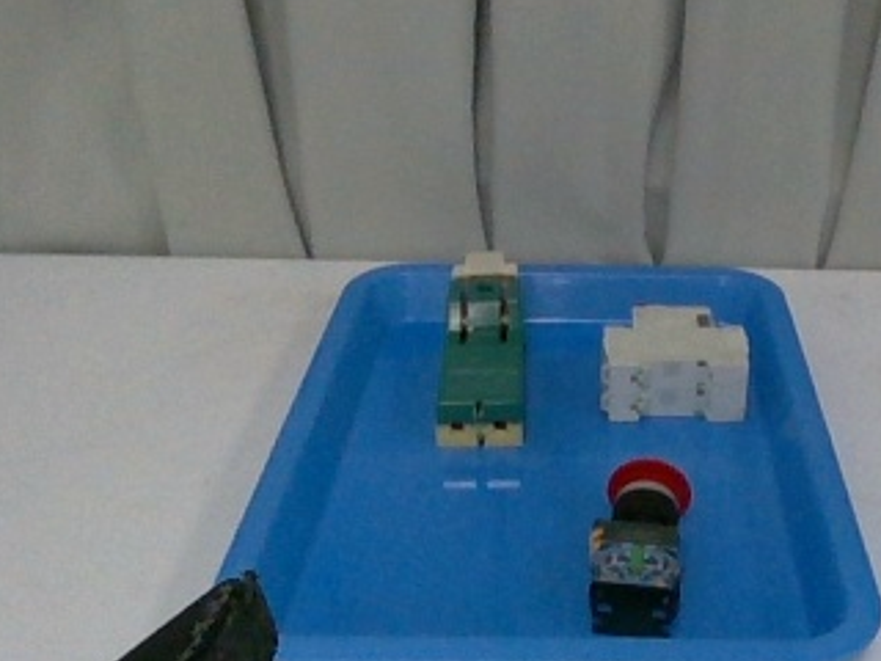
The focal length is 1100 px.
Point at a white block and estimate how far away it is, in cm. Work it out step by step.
Location: (678, 367)
Edge pixels: (604, 364), (747, 364)
Size in pixels = 747 - 604 = 143 px
True size ~ 7.4 cm
Distance = focal length * true size / size in pixels = 1100 * 7.4 / 143 = 56.9 cm
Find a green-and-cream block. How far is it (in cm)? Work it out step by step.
Location: (483, 356)
Edge pixels: (444, 351), (524, 351)
Size in pixels = 524 - 444 = 80 px
True size ~ 4.2 cm
Distance = focal length * true size / size in pixels = 1100 * 4.2 / 80 = 57.8 cm
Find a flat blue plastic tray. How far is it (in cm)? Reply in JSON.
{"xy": [408, 563], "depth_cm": 49.0}
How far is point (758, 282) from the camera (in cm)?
66.8
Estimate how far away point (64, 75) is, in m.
0.67
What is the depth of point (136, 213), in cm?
72.8
